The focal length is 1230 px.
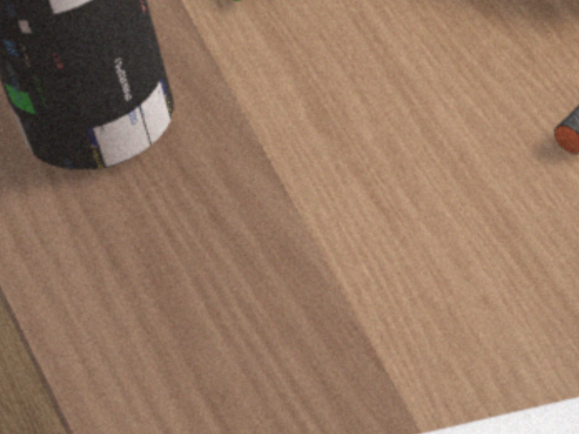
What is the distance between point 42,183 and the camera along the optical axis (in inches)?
20.35

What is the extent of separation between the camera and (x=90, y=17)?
46.0cm

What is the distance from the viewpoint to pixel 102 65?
47.6cm

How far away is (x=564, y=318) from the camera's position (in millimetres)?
433

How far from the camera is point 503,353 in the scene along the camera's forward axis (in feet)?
1.398

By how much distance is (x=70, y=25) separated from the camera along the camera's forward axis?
0.458 meters

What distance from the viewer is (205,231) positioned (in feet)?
1.592

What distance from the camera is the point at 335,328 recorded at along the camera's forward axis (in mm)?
444

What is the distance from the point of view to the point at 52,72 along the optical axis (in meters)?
0.472
